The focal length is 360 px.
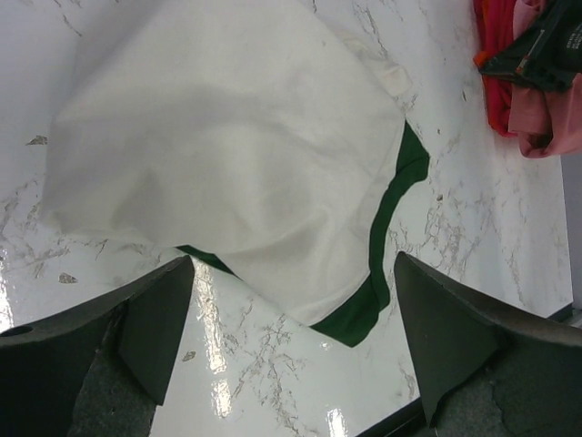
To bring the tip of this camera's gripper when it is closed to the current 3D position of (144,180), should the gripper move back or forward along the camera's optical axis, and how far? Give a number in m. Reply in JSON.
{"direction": "forward", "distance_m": 0.036}

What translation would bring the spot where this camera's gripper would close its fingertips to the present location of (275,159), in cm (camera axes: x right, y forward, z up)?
(-1.2, 9.2, 5.9)

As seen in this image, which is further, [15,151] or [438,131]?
[438,131]

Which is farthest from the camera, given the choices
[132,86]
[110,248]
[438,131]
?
[438,131]

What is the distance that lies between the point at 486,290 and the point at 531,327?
0.479 m

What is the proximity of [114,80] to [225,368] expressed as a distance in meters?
0.226

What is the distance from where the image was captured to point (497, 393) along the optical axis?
0.242 feet

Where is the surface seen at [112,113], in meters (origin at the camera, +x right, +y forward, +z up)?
(-0.105, 0.202, 0.061)

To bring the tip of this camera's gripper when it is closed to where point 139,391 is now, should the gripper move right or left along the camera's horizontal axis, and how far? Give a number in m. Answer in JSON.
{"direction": "left", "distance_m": 0.042}

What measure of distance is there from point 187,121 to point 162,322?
135 mm

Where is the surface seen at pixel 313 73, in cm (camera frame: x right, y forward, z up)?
(1.4, 29.1, 12.0)

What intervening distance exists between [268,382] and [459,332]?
0.258 m

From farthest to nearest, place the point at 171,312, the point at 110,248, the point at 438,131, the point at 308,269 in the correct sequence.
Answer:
the point at 438,131, the point at 308,269, the point at 110,248, the point at 171,312

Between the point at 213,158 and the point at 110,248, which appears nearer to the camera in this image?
the point at 213,158

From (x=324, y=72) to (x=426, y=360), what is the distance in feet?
0.820

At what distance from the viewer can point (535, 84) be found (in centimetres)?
41.8

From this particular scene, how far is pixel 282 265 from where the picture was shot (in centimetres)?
27.2

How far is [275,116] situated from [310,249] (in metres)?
0.103

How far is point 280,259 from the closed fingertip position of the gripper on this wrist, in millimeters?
120

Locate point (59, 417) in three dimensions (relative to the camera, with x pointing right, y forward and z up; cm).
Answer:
(-4.6, 6.8, -3.8)

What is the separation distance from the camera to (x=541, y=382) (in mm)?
61

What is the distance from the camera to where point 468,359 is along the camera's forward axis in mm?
86

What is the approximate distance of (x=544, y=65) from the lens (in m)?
0.399

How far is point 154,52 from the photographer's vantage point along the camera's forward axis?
8.49 inches

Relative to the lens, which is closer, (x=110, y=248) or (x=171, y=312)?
(x=171, y=312)

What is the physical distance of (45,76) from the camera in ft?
0.759

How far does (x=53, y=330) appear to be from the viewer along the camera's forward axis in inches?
2.90
